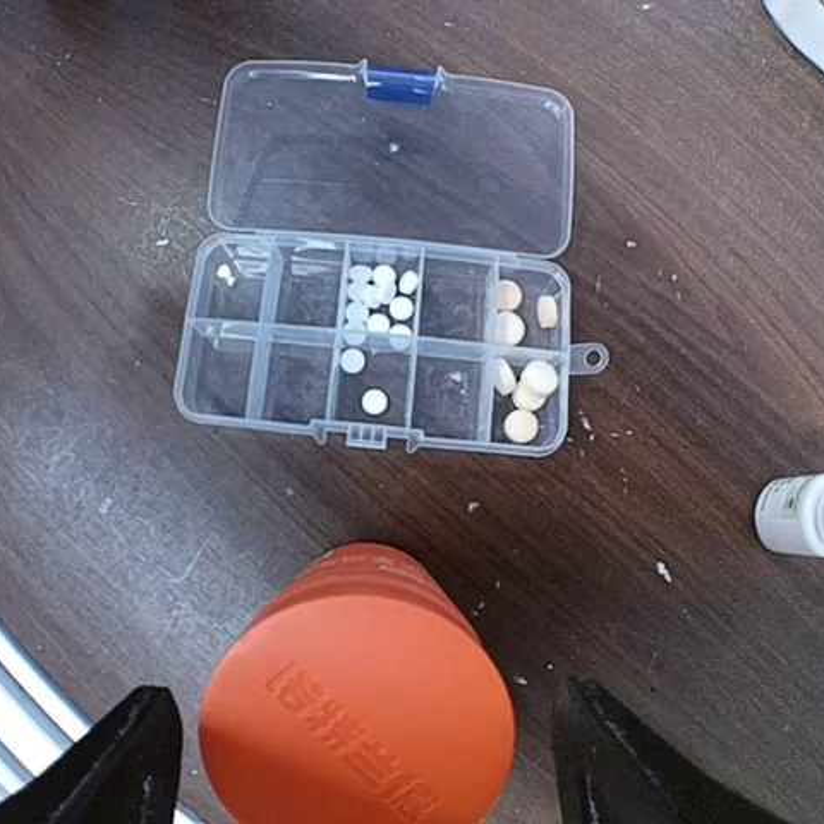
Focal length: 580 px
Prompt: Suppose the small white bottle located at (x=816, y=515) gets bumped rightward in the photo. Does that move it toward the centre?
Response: no

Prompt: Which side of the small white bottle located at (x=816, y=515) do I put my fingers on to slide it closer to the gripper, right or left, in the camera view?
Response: right

